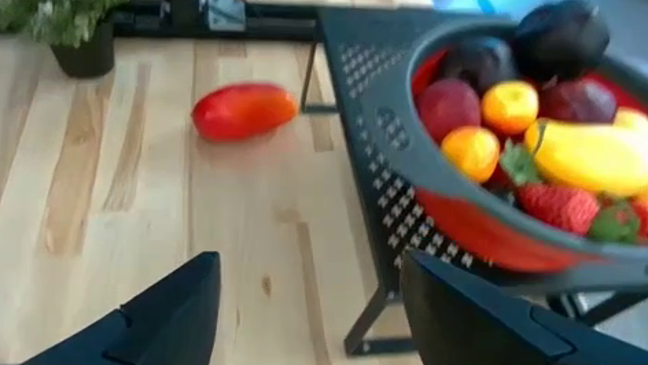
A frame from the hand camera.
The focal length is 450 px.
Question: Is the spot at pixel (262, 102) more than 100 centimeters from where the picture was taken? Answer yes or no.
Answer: no

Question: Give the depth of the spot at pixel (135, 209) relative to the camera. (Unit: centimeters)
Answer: 43.2 centimeters or so.

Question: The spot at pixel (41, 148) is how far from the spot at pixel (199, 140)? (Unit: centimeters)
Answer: Around 17.0 centimeters.

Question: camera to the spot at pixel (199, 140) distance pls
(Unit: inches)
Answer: I'd estimate 19.8 inches.

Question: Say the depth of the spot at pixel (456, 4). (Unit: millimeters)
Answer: Depth: 2467 millimeters.

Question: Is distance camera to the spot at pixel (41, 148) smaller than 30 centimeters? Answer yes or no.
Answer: no

